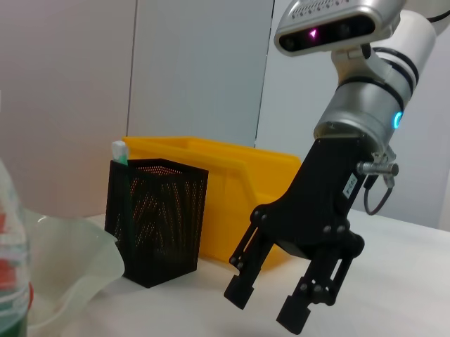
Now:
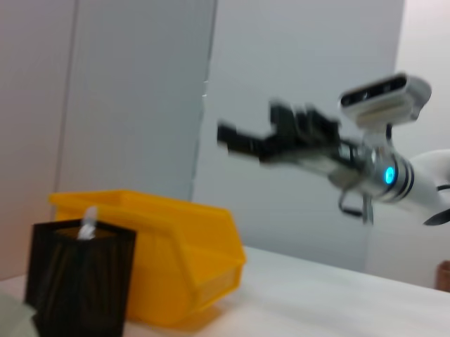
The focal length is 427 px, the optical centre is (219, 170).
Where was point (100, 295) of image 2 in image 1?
[175, 230]
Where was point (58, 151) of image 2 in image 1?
[127, 97]
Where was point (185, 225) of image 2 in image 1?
[252, 170]
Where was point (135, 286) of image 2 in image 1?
[205, 226]
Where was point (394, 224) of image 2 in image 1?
out of view
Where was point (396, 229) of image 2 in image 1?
out of view
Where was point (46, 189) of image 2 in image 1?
[118, 135]
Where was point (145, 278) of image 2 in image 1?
[216, 217]
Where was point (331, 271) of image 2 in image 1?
[403, 224]
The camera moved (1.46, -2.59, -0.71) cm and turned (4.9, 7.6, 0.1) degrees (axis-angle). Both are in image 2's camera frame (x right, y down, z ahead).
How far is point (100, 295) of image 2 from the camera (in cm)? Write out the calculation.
Match in image 1: (175, 230)
Lens distortion: small
Corrected for the turn = (175, 230) rotated by (-4.9, -7.6, -0.1) degrees = (116, 270)
Shift in y = 270 - 295 = -25 px
Pixels from centre = 270 - 170 = 100 px
Depth = (focal length * move down - pixels from centre * move ahead) / shift = (427 * (-2.59) - 100 * (-0.71)) / (-25) = (-1105.93 - (-71)) / (-25) = -1034.93 / (-25) = 41.4 cm
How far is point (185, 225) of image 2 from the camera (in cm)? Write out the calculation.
Match in image 1: (252, 170)
Lens distortion: small
Corrected for the turn = (252, 170) rotated by (-4.9, -7.6, -0.1) degrees = (195, 207)
Shift in y = 207 - 225 = -18 px
Pixels from centre = 207 - 170 = 37 px
Depth = (focal length * move down - pixels from centre * move ahead) / shift = (427 * (-2.59) - 37 * (-0.71)) / (-18) = (-1105.93 - (-26.27)) / (-18) = -1079.66 / (-18) = 60.0 cm
